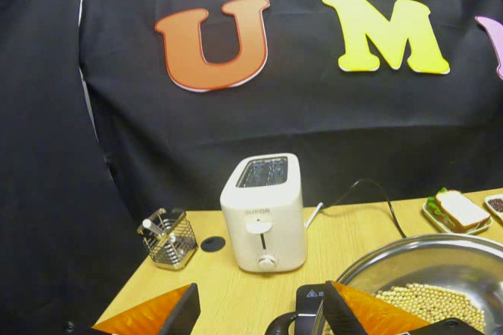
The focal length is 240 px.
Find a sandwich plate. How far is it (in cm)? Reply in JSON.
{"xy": [440, 226], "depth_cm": 39.3}
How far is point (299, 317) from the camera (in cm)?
24.0
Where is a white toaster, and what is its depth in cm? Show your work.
Pixel: (262, 206)
Endpoints: (224, 217), (302, 210)
Span in the image = sqrt((302 - 224)^2 + (217 - 210)^2) = 78 px
Real span: about 10.7 cm
Distance from the camera = focal length * real span / span in the image = 240 * 10.7 / 78 = 32.9 cm
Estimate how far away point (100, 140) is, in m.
0.551
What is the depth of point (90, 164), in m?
0.518
